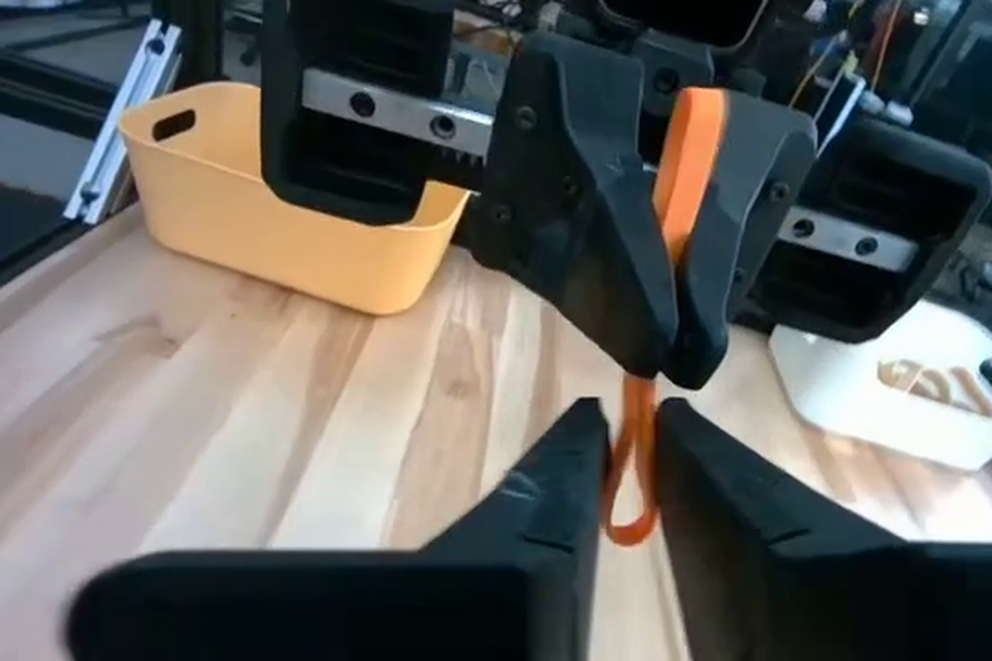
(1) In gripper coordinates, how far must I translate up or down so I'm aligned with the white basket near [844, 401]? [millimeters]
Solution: Move the gripper 158 millimeters down.
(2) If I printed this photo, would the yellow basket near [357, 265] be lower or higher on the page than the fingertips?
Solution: In the photo, the yellow basket near [357, 265] appears higher than the fingertips.
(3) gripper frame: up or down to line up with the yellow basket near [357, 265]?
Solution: Shift down.
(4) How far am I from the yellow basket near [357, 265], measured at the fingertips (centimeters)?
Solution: Approximately 31.3 centimeters.
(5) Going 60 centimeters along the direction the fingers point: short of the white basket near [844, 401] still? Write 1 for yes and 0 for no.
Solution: 0
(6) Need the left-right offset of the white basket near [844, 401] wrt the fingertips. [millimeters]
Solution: It's 192 millimeters to the right.
